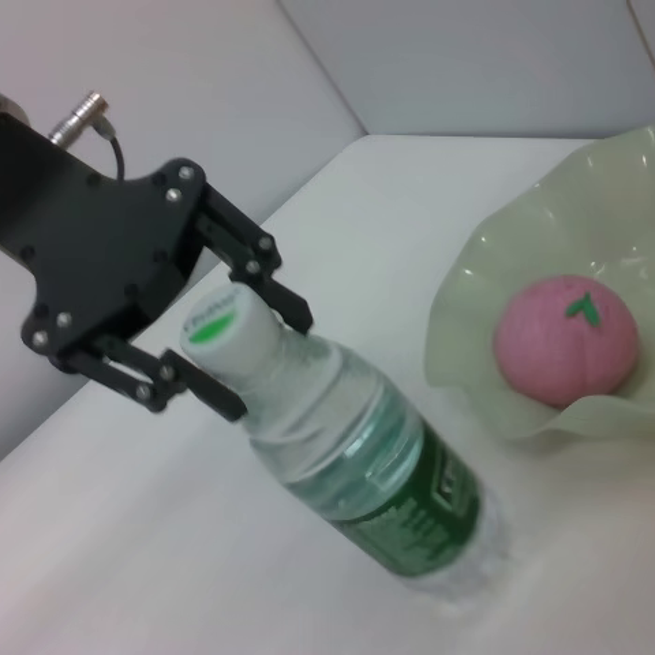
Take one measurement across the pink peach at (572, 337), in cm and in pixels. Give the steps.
Physical size ≈ 6.7 cm
Endpoints: (496, 363), (632, 317)
Size in pixels = √((632 - 496)² + (363 - 317)²) = 144 px
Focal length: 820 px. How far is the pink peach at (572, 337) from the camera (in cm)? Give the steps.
Depth = focal length × physical size / size in pixels = 820 × 6.7 / 144 = 38.2 cm
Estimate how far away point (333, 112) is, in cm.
87.2
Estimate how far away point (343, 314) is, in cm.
62.5
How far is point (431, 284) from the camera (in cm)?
58.3
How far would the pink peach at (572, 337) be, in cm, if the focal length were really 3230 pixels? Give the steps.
Depth = focal length × physical size / size in pixels = 3230 × 6.7 / 144 = 150.3 cm
